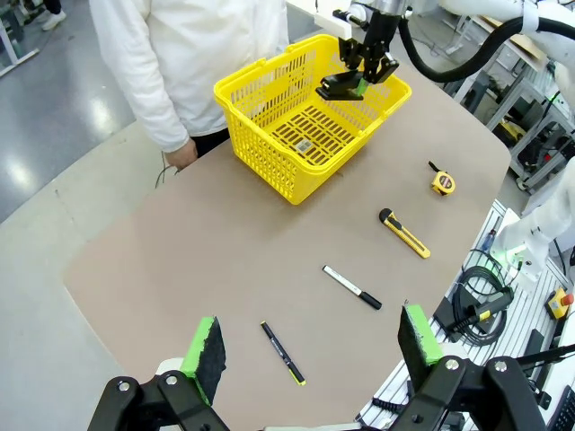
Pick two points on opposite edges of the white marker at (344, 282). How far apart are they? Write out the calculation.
Actual span ≈ 13.7 cm
Edges: (323, 267), (380, 307)
Span in pixels = √((380 - 323)² + (307 - 267)²) = 70 px
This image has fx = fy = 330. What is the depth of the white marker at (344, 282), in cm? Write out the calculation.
Distance from the camera = focal length · actual span / span in pixels = 330 · 13.7 / 70 = 64.6 cm
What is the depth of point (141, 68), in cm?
52.1
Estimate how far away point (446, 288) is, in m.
0.645
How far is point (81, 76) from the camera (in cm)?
188.6
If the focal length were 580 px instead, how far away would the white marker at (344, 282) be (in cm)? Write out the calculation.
Distance from the camera = focal length · actual span / span in pixels = 580 · 13.7 / 70 = 113.5 cm
